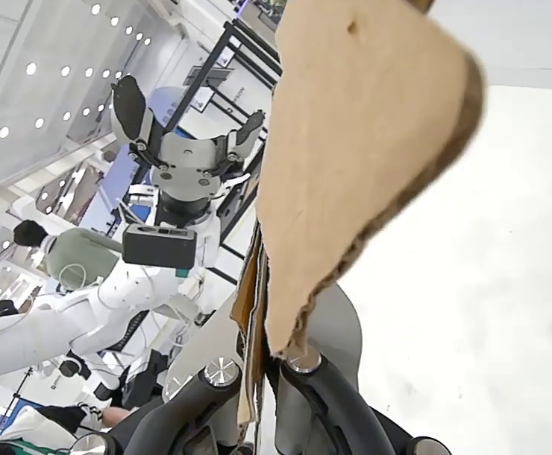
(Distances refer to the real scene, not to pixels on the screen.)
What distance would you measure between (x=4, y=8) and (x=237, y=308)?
5823 millimetres

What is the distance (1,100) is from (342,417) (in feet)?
20.608

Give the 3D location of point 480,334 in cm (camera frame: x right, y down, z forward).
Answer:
(22.2, 11.9, 37.8)

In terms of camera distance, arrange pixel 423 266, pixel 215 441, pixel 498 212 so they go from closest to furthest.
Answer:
1. pixel 215 441
2. pixel 498 212
3. pixel 423 266

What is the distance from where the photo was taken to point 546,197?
0.403m

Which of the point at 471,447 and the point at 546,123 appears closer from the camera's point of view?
the point at 471,447

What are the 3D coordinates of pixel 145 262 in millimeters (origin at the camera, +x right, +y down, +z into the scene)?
(-124, 33, 328)

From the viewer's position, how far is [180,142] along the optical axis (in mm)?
369

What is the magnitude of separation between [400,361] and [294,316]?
433 millimetres

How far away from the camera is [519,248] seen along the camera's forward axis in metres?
0.396

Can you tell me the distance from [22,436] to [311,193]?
1.414 meters

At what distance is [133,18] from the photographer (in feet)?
20.665

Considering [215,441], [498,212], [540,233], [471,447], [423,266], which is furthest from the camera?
[423,266]

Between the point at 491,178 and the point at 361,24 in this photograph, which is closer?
the point at 361,24

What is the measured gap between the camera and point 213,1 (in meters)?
5.559

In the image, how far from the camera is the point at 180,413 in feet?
0.241

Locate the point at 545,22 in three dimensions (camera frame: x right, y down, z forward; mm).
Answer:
(1270, -981, 1690)

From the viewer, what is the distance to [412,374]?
42.1 centimetres

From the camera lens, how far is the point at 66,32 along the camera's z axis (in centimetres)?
526.6

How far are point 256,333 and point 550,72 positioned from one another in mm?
1967

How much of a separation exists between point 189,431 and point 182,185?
1.086ft

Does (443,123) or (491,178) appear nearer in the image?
(443,123)

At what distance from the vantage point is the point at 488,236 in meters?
0.440
